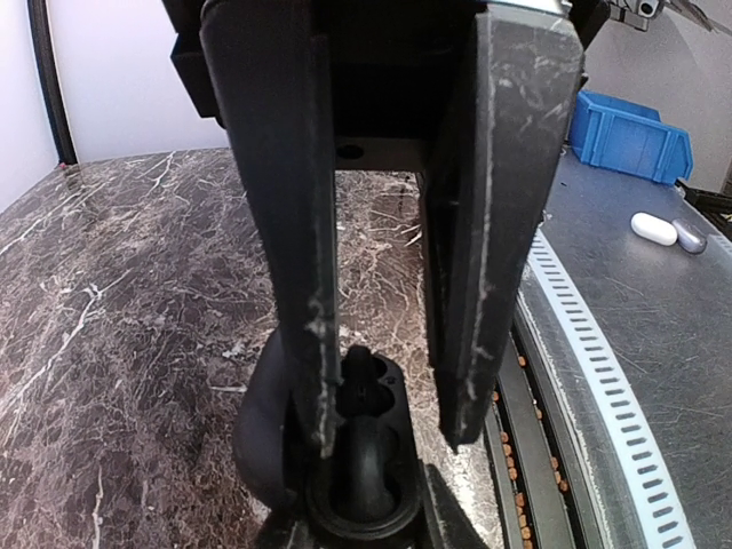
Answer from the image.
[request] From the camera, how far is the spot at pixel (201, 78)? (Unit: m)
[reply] Approx. 0.083 meters.
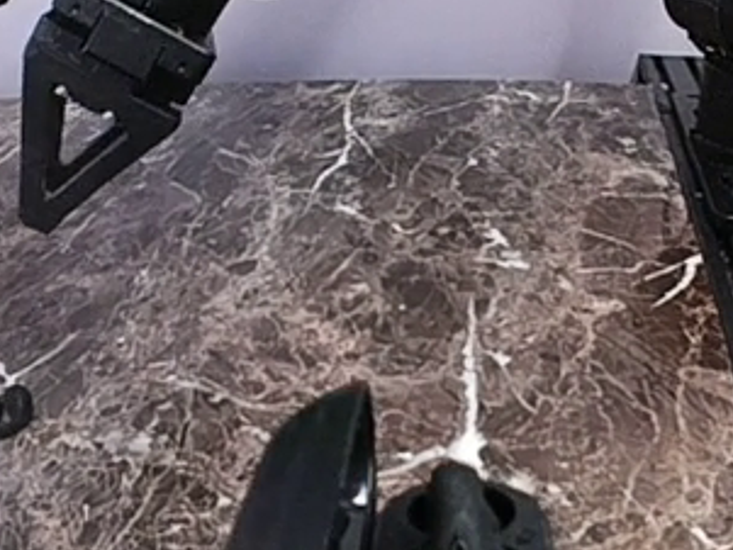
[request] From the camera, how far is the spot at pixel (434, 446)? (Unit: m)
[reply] Approx. 0.315 meters.
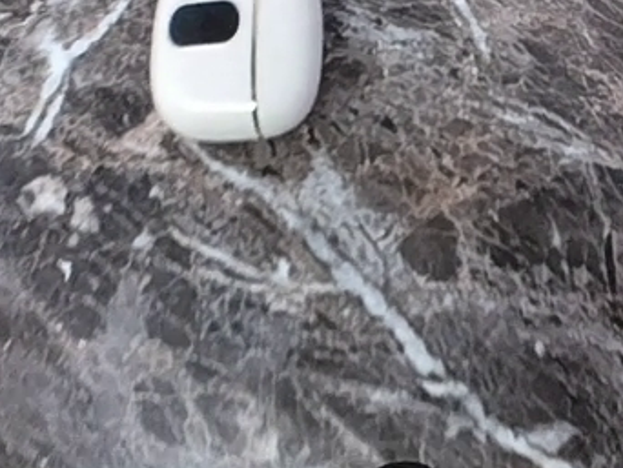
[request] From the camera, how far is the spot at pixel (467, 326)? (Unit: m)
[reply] Approx. 0.156 meters.
